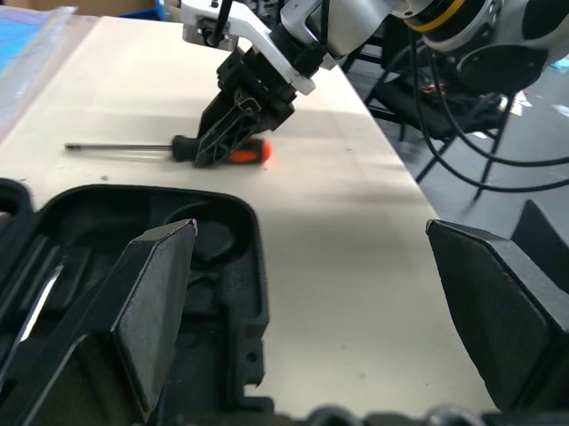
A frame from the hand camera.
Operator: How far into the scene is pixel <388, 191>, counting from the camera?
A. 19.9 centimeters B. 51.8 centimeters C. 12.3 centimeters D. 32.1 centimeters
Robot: D. 32.1 centimeters
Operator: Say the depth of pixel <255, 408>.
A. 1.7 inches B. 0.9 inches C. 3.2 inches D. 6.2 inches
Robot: D. 6.2 inches
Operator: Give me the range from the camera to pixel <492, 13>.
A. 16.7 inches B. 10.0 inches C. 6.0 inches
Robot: B. 10.0 inches
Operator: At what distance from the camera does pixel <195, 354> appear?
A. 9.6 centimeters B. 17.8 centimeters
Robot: B. 17.8 centimeters
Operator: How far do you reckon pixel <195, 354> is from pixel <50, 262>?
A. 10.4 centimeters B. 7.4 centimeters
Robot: A. 10.4 centimeters
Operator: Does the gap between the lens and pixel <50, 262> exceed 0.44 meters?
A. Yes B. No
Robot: B. No
